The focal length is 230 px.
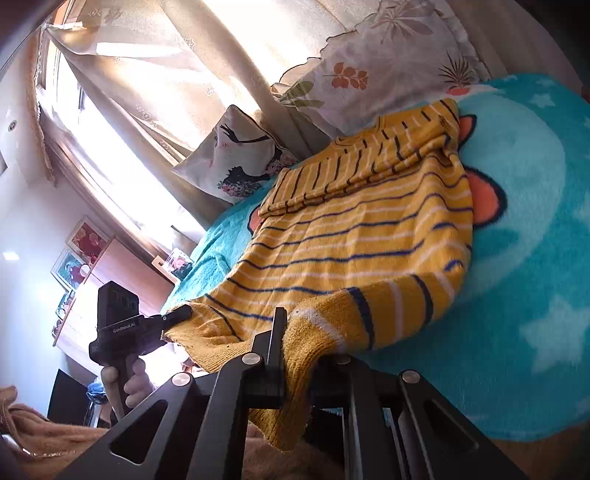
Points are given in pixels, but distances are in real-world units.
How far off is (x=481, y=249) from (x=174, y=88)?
91.4 cm

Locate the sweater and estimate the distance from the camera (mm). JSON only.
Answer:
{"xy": [361, 229], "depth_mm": 241}

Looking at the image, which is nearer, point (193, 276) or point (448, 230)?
point (448, 230)

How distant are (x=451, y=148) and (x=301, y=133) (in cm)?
47.7

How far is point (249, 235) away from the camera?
51.0cm

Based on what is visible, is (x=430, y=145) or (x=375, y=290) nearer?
(x=375, y=290)

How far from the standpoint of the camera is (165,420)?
0.144ft

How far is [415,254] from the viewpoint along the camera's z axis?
6.64 inches

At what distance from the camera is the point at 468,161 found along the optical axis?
0.188 m

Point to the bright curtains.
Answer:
(147, 55)

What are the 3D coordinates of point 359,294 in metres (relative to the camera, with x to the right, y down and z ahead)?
(0.032, 0.019, 0.101)

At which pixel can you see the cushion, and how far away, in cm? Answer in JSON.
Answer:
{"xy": [236, 155], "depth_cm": 58.3}

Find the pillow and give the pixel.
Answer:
[387,62]

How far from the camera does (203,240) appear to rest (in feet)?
2.653

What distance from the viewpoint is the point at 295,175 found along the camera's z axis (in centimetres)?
43.3

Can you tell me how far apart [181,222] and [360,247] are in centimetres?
134.7

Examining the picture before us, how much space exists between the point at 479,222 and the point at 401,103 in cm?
37.4

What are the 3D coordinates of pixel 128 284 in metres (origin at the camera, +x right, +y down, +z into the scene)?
(-1.450, 0.272, 1.630)

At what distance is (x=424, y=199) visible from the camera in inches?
7.37

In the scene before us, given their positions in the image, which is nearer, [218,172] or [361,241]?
[361,241]

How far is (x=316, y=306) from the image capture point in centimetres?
9.7

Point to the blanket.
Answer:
(534, 258)
